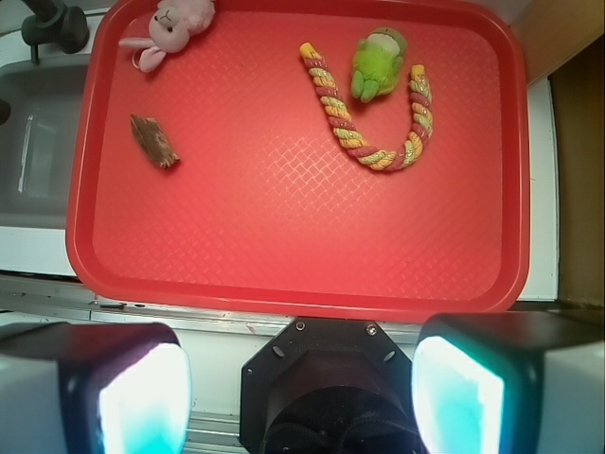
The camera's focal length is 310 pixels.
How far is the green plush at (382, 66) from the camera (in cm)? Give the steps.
Physical span ≈ 4.2 cm
Edge pixels: (354, 58), (400, 72)
Span in the image = √((400 − 354)² + (72 − 58)²) = 48 px
Depth = focal length × physical span ÷ span in the image = 310 × 4.2 ÷ 48 = 27.1 cm
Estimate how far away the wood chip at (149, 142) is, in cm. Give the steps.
Physical span ≈ 2.5 cm
Edge pixels: (140, 148), (164, 133)
Span in the image = √((164 − 140)² + (148 − 133)²) = 28 px
Depth = focal length × physical span ÷ span in the image = 310 × 2.5 ÷ 28 = 27.7 cm
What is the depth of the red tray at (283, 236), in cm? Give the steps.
Physical span ≈ 41.2 cm
Edge pixels: (74, 161), (527, 161)
Span in the image = 527 − 74 = 453 px
Depth = focal length × physical span ÷ span in the image = 310 × 41.2 ÷ 453 = 28.2 cm
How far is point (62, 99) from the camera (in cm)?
29.7
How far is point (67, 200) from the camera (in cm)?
29.1
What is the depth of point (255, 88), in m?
0.29
